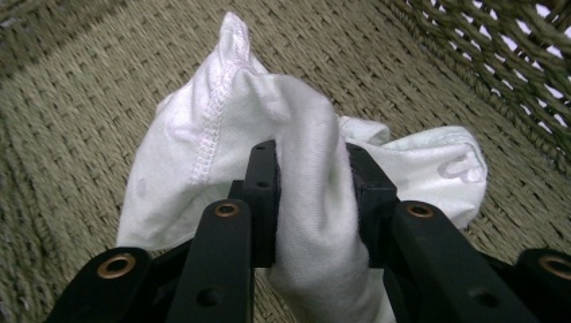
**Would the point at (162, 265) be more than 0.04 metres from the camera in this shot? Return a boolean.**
True

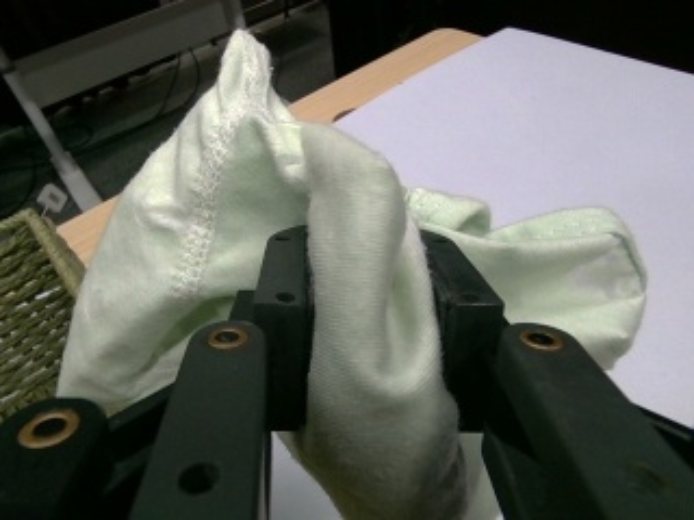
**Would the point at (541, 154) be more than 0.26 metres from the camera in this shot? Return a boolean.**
True

